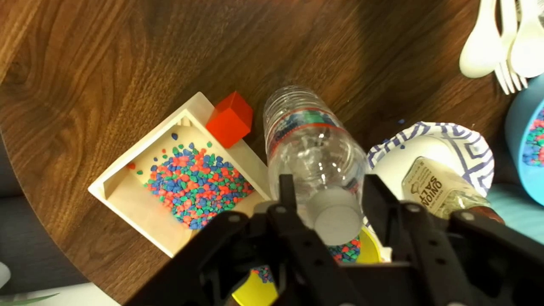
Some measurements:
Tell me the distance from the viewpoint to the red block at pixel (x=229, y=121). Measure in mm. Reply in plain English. The camera is separated from the red block at pixel (x=229, y=121) by 275 mm.
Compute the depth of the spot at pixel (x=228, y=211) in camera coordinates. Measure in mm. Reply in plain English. Seen from the camera, the spot at pixel (x=228, y=211) lies at a depth of 120 mm.
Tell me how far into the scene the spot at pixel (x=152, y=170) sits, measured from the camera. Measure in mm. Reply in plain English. The estimated depth of the spot at pixel (x=152, y=170) from the camera is 358 mm.
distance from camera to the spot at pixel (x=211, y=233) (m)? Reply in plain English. The distance between the lens and the spot at pixel (x=211, y=233) is 0.109 m.
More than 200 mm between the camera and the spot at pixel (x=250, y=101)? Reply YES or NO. YES
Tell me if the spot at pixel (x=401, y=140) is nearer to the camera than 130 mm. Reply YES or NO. NO
